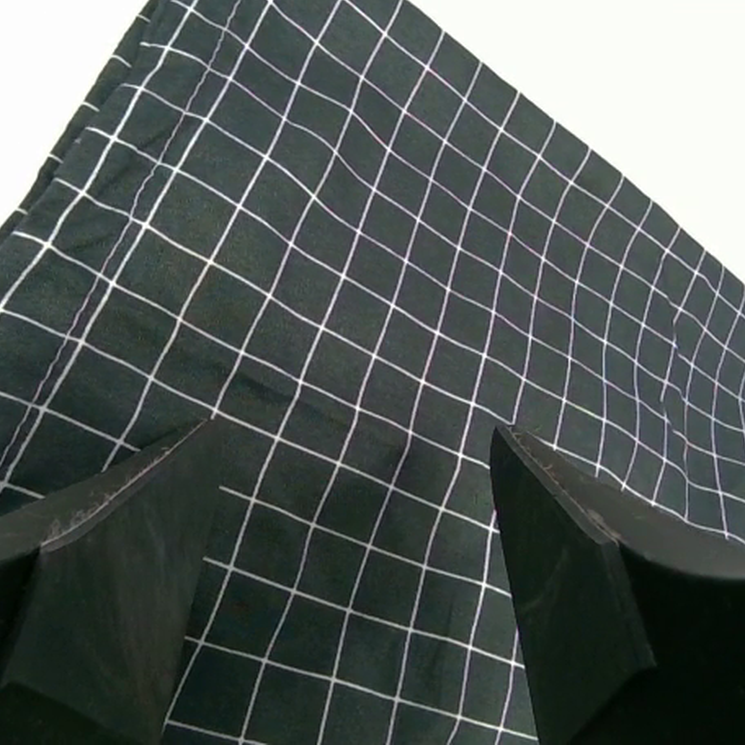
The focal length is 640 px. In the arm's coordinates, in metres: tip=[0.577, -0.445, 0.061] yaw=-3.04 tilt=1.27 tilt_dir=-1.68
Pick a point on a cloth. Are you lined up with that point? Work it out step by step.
Cloth: pixel (299, 229)
Going straight down, the gripper lands at: (331, 443)
Gap right in the picture ≈ -0.014 m
Gap up in the picture ≈ 0.055 m
Picture right, in the arm's axes = (cos(yaw), sin(yaw)) = (cos(-3.04), sin(-3.04)) = (-0.995, -0.101)
Picture up, in the arm's axes = (-sin(yaw), cos(yaw)) = (0.101, -0.995)
Move = gap right × picture right + gap up × picture up = -0.014 × (-0.995, -0.101) + 0.055 × (0.101, -0.995) = (0.019, -0.053) m
Target = tip + move = (0.577, -0.445) + (0.019, -0.053) = (0.596, -0.498) m
Distance to move = √(0.019² + (-0.053)²) = 0.056 m
Lined up (within 0.02 m)? 0.056 ≥ 0.02, so no
